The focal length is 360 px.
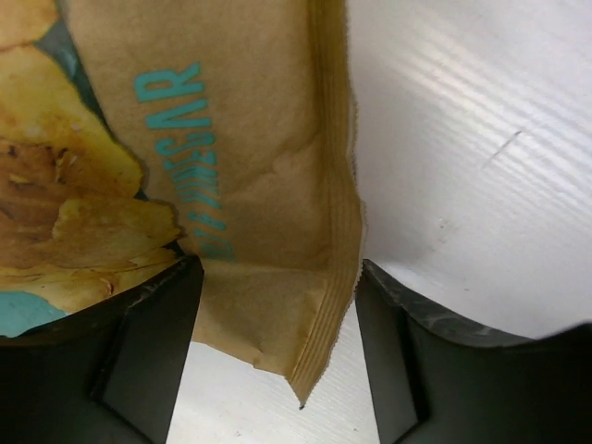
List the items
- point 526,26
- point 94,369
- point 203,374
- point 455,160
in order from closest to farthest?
point 94,369 → point 526,26 → point 455,160 → point 203,374

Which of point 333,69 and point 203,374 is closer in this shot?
point 333,69

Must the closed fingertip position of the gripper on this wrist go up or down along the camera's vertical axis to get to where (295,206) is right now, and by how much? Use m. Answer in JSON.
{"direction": "up", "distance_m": 0.023}

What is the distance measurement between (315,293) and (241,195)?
4.7cm

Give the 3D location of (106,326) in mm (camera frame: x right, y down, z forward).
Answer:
(-40, 22, 79)

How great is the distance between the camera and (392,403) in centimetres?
9.3

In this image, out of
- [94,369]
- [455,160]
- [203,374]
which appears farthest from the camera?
[203,374]

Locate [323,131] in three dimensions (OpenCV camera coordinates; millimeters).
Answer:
(11, -31, 122)

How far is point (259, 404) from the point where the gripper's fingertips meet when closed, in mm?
105

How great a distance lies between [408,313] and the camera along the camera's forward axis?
88 mm

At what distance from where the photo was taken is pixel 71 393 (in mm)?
63

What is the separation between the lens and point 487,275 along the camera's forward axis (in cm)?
14.6

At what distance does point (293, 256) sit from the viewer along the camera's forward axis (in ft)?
0.448

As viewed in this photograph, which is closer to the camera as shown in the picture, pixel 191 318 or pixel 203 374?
pixel 191 318

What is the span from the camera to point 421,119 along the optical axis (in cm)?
12.5

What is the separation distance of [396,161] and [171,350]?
101mm

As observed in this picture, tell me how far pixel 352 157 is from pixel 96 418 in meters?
0.109

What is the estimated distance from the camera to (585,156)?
4.74 inches

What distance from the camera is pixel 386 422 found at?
100 mm

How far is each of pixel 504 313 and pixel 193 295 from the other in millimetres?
129

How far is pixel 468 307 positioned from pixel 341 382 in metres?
0.076

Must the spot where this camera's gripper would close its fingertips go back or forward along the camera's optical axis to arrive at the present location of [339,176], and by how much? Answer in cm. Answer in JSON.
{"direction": "back", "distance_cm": 2.5}

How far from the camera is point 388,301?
0.097 m

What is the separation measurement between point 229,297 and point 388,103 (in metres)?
0.095

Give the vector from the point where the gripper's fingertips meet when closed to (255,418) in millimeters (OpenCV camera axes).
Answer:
(-14, 98, 65)

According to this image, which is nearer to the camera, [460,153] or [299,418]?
[460,153]

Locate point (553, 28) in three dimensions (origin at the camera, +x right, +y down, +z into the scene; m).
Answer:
(0.079, -0.059, 0.107)
